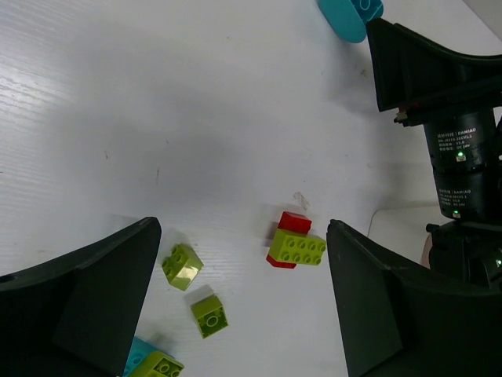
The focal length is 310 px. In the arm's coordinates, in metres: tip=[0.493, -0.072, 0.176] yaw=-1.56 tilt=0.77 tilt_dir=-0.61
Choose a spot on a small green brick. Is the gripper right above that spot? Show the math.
Small green brick: at (183, 265)
Where the gripper would land: (160, 168)
Gap right in the image ≈ 0.008 m
Gap up in the image ≈ -0.088 m
Image right, in the arm's axes = (cos(yaw), sin(yaw)) = (cos(-1.56), sin(-1.56)) = (0.011, -1.000)
Image up, in the arm's axes = (-sin(yaw), cos(yaw)) = (1.000, 0.011)
Move = gap right * image right + gap up * image up = 0.008 * (0.011, -1.000) + (-0.088) * (1.000, 0.011) = (-0.088, -0.009) m
New position = tip + move = (0.493, -0.072) + (-0.088, -0.009) = (0.405, -0.081) m
Distance to move = sqrt((-0.088)^2 + (-0.009)^2) = 0.088 m
Lined up (within 0.02 m)? 0.088 >= 0.02, so no
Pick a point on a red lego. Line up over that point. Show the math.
Red lego: at (292, 221)
Where the gripper would land: (160, 168)
Gap right in the image ≈ 0.139 m
Gap up in the image ≈ -0.073 m
Image right, in the arm's axes = (cos(yaw), sin(yaw)) = (cos(-1.56), sin(-1.56)) = (0.011, -1.000)
Image up, in the arm's axes = (-sin(yaw), cos(yaw)) = (1.000, 0.011)
Move = gap right * image right + gap up * image up = 0.139 * (0.011, -1.000) + (-0.073) * (1.000, 0.011) = (-0.071, -0.140) m
New position = tip + move = (0.493, -0.072) + (-0.071, -0.140) = (0.422, -0.212) m
Distance to move = sqrt((-0.071)^2 + (-0.140)^2) = 0.157 m
Lined up before the move (within 0.02 m)? 0.157 >= 0.02, so no
